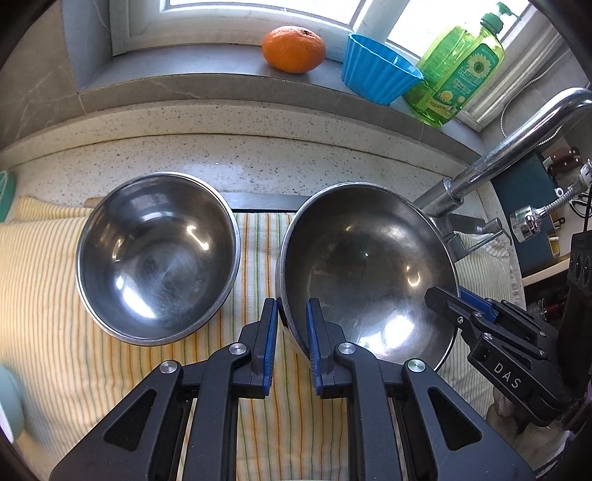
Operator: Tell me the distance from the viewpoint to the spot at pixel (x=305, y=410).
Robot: 0.144 metres.
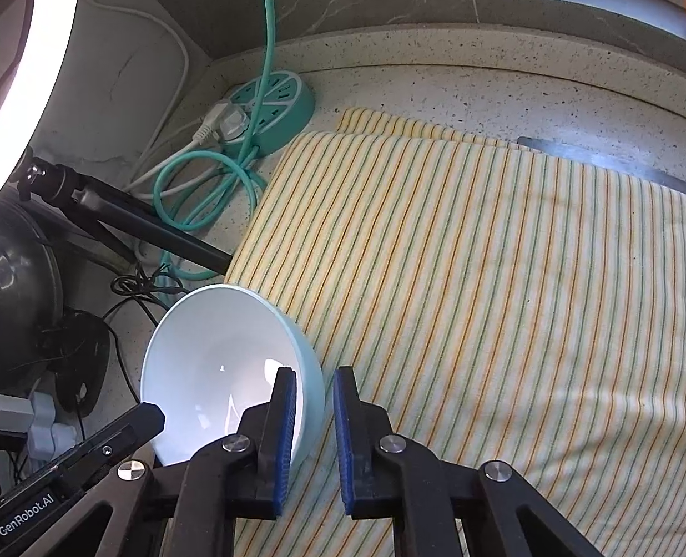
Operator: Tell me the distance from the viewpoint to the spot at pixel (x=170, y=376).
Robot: 0.174 metres.
